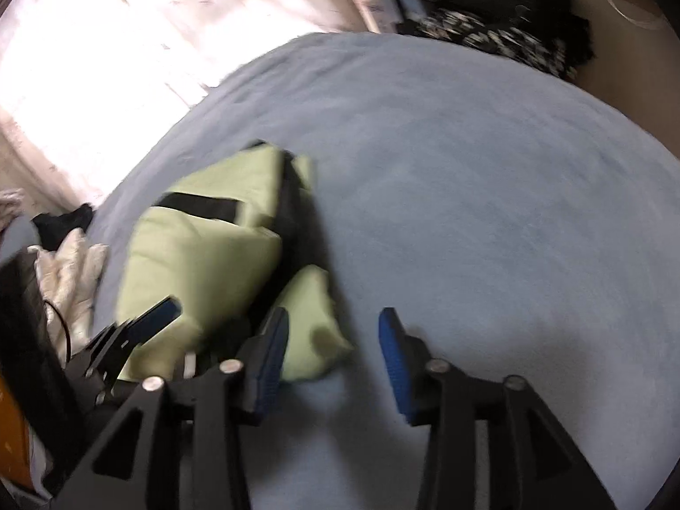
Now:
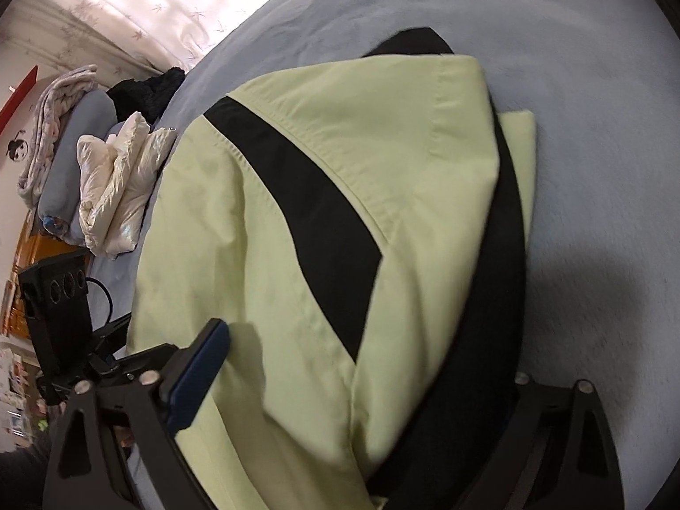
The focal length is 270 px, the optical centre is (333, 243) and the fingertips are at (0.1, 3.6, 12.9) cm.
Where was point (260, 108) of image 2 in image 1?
[197, 191]
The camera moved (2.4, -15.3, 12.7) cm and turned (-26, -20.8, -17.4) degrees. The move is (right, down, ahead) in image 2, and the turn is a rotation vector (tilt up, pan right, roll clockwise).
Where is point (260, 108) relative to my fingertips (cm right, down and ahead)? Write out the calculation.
Same point in image 1: (197, 191)
Lens distortion: significant, but it mostly cancels in the depth
Corrected for the turn = (197, 191) rotated by (26, 20.8, 17.4) degrees = (331, 24)
Disparity in y = 24 - 108 = -84 px
Pixels from centre = 24 - 243 = -219 px
Depth = (focal length * move down - pixels from centre * move ahead) / disparity = (270 * (-15.3) - (-219) * 12.7) / (-84) = (-4131 - (-2781.3)) / (-84) = -1349.7 / (-84) = 16.1 cm
Right of the camera ~ -4.9 cm
Down from the camera ~ -9.1 cm
From the fingertips = (right, down, depth) - fingertips = (-4.9, -9.1, 16.1) - (0.1, 3.6, 12.9) = (-5.0, -12.7, 3.2) cm
Between the fingers? no
